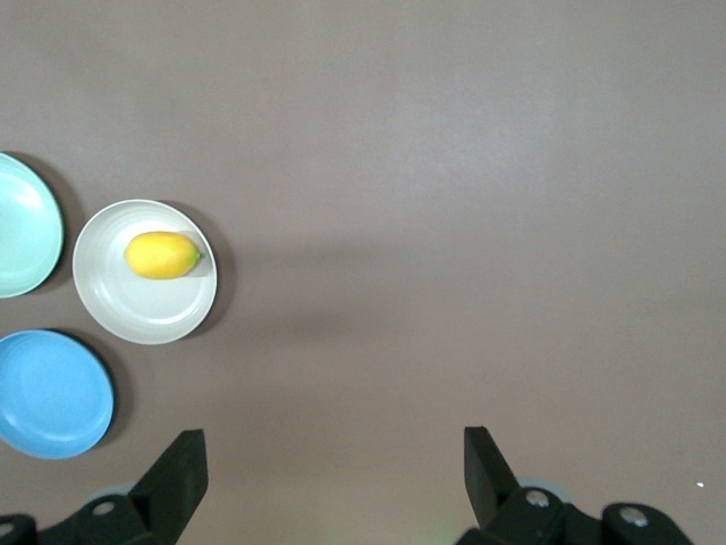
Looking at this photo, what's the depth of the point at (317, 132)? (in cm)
about 56.8 cm

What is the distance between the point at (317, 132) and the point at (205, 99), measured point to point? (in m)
about 0.151 m

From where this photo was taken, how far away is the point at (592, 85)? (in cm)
about 53.8 cm

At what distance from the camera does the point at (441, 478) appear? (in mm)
about 649 mm

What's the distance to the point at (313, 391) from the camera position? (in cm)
about 63.5 cm

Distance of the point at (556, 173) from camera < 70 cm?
yes

